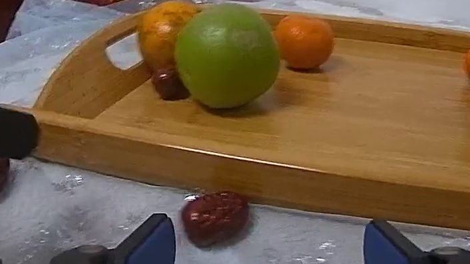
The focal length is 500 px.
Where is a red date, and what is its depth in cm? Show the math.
Position in the image: (216, 217)
Edge pixels: (208, 194), (225, 241)
Size in pixels = sqrt((225 - 208)^2 + (241 - 194)^2) = 50 px
Physical size: about 2.0 cm
Distance from the camera = focal length * physical size / size in pixels = 500 * 2.0 / 50 = 20.0 cm
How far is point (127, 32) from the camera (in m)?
0.338
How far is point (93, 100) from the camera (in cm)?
27.8
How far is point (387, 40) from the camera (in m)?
0.413
